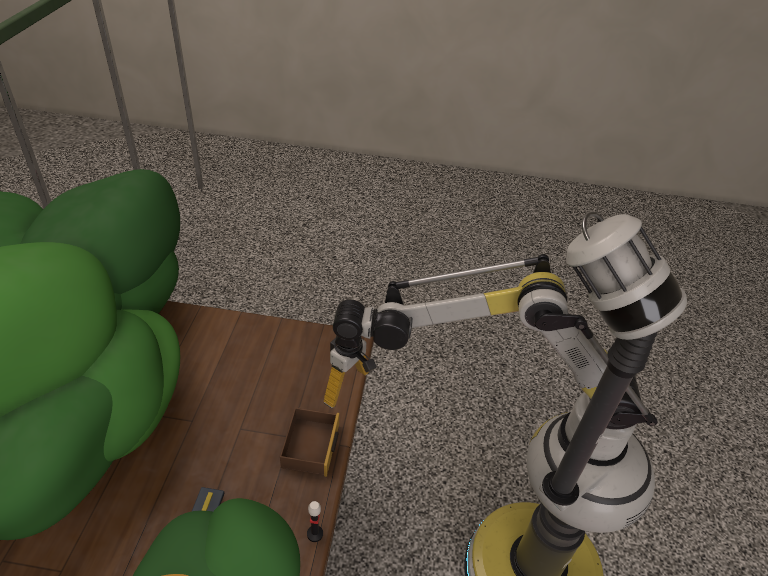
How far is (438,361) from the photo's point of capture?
307.7 cm

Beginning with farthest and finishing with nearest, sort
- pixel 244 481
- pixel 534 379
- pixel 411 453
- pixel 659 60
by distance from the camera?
pixel 659 60, pixel 534 379, pixel 411 453, pixel 244 481

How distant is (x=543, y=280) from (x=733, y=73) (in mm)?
3314

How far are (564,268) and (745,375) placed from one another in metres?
1.096

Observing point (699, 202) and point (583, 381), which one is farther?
point (699, 202)

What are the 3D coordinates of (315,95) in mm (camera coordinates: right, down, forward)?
(-475, -1334, 4252)

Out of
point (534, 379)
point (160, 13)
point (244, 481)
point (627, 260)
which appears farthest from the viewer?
point (160, 13)

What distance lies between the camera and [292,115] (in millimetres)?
4379

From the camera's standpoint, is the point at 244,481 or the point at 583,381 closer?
the point at 583,381

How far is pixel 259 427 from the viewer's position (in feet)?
5.645

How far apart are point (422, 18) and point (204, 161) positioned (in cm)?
175.5

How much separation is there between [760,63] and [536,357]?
92.10 inches

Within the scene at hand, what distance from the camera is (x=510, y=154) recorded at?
4.340 meters

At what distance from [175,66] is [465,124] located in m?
2.050

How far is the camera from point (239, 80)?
4257 millimetres

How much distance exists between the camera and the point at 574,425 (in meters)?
1.566

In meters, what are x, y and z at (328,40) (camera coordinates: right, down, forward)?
(-0.360, -1.607, 3.983)

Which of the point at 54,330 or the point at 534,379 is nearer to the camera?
the point at 54,330

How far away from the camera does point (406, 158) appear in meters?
4.480

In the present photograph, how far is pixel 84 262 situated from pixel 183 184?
8.989 feet

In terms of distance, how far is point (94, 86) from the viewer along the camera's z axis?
444.9cm

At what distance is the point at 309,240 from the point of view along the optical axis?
146.39 inches

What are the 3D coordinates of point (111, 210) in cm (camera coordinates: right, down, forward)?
(-74.6, -21.2, 167.8)
